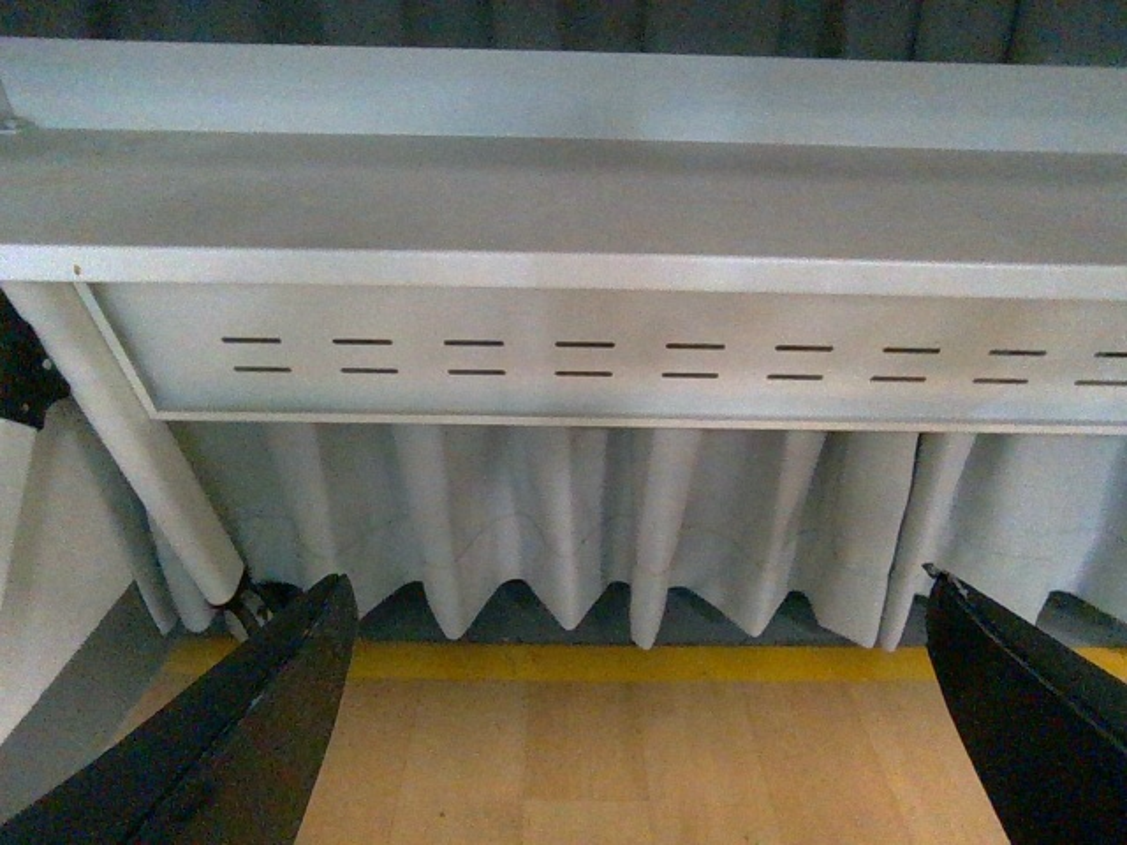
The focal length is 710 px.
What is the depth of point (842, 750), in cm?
71.7
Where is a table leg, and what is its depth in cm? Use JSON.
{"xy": [139, 458], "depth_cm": 56.9}
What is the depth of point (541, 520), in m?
0.757
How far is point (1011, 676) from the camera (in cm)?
8.0
